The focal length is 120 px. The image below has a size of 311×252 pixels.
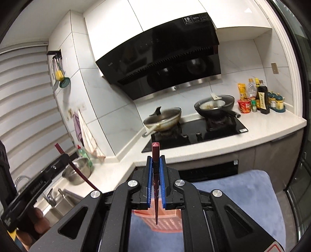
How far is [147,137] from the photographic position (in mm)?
1140

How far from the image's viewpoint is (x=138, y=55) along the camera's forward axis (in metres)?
0.709

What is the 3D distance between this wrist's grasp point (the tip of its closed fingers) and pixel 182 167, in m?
0.632

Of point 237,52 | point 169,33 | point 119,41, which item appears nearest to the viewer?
point 169,33

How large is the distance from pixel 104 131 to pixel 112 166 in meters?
0.267

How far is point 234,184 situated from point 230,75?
0.946 meters

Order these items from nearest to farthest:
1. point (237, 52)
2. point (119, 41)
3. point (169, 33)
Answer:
point (169, 33) → point (119, 41) → point (237, 52)

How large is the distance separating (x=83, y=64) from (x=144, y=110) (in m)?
0.779

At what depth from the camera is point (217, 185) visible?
0.430m

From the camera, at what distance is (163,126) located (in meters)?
0.858

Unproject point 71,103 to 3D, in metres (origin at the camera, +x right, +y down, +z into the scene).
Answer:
(-0.696, -0.218, 0.786)

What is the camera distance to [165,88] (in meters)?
1.041

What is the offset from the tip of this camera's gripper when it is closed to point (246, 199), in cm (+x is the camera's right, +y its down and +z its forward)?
(33.4, 22.2, 16.8)

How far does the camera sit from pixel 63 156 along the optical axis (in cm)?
15.5

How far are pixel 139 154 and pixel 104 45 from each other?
0.899m

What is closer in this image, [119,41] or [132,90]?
[119,41]

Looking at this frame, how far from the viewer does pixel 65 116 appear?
0.873m

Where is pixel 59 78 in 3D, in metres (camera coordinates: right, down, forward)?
(-0.718, -0.388, 0.620)

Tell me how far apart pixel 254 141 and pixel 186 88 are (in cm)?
76.6

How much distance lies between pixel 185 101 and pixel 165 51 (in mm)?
547

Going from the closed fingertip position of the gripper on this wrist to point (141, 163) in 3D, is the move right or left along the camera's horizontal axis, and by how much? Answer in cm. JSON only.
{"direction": "left", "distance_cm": 9.7}

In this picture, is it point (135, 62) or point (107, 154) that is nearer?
point (135, 62)

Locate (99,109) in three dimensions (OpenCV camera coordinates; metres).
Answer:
(-0.409, -0.149, 0.782)

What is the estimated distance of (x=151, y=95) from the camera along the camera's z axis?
43.80 inches

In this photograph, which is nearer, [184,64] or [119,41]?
[119,41]

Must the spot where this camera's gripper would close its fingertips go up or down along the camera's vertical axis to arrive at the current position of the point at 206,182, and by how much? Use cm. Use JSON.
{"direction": "down", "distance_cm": 19.9}

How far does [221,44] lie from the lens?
30.45 inches
